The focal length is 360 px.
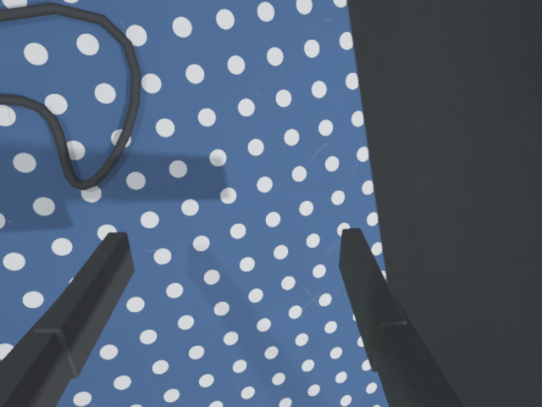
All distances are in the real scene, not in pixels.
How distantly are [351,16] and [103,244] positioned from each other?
0.874 meters

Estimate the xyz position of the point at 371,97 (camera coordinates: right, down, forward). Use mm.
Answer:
(248, -262, 887)

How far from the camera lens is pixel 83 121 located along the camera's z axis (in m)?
0.134

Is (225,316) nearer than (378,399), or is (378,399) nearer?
(225,316)

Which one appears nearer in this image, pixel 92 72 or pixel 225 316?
pixel 92 72

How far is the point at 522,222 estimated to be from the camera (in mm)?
1157

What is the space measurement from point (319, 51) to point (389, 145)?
835 millimetres

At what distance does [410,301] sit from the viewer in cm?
108.2

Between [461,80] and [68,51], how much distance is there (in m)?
1.051

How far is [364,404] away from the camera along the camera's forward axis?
0.213 meters

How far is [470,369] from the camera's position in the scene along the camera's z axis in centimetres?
124.2

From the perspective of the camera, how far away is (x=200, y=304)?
0.166 meters

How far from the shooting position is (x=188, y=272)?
160mm

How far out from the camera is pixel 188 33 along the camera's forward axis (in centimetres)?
13.8

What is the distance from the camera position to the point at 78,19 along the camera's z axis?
0.414 ft

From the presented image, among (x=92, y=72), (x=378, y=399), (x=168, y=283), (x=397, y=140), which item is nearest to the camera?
(x=92, y=72)

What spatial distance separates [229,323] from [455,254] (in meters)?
1.096

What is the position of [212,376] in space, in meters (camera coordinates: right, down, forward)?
(-0.028, 0.085, 0.176)

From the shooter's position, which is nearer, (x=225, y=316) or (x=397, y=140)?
(x=225, y=316)

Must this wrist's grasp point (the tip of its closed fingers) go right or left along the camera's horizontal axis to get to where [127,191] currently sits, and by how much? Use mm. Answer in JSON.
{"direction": "left", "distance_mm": 46}

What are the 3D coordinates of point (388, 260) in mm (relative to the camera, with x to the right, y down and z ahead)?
(333, 162, 1020)

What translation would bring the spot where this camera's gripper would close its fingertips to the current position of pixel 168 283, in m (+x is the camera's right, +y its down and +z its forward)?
(-0.034, 0.020, 0.041)

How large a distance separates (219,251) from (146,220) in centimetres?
3.5

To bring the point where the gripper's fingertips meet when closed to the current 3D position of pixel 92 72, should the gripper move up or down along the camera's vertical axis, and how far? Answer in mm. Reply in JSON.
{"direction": "up", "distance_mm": 63}

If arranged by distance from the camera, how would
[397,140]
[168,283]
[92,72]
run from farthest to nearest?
[397,140] > [168,283] > [92,72]

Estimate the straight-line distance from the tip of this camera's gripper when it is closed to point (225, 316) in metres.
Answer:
0.067

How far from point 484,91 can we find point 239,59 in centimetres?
106.8
